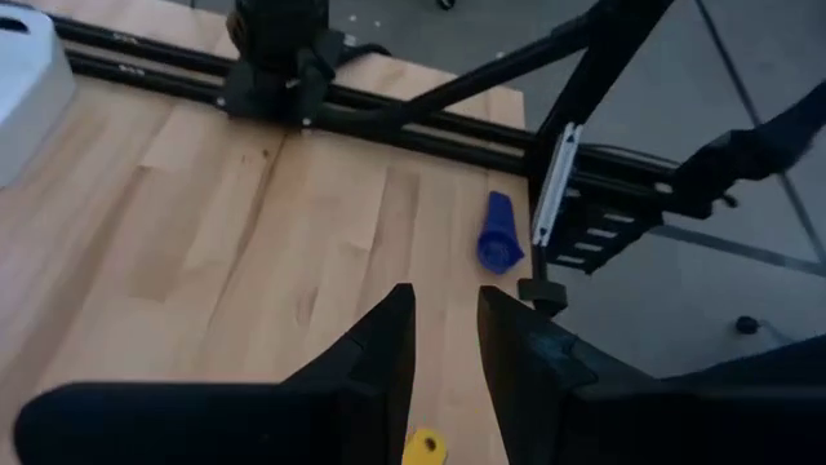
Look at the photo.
Prompt: Compute the distance between the fingertips and the blue cup.
Response: 39.9 cm.

